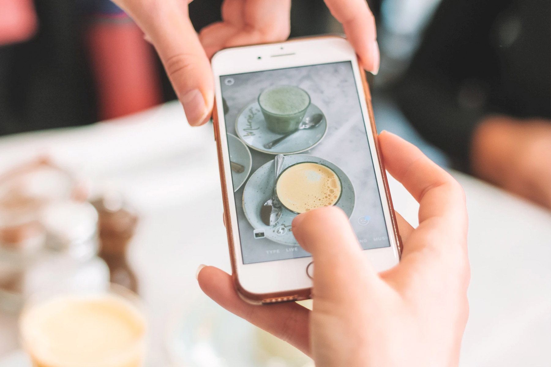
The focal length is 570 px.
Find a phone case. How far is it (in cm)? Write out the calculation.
Position in the image: (228, 223)
Edges: (237, 291), (369, 90)
Size in pixels = sqrt((369 - 237)**2 + (291 - 90)**2) = 240 px
Actual size ~ 10.1 cm
Distance = focal length * actual size / size in pixels = 570 * 10.1 / 240 = 24.0 cm
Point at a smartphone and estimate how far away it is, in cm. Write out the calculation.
Position in the image: (295, 159)
Edges: (293, 40), (300, 300)
Size in pixels = sqrt((300 - 293)**2 + (300 - 40)**2) = 260 px
Actual size ~ 12.0 cm
Distance = focal length * actual size / size in pixels = 570 * 12.0 / 260 = 26.3 cm
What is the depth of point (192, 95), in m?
0.26
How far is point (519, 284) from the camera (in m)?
0.33
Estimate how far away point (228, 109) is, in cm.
27.5
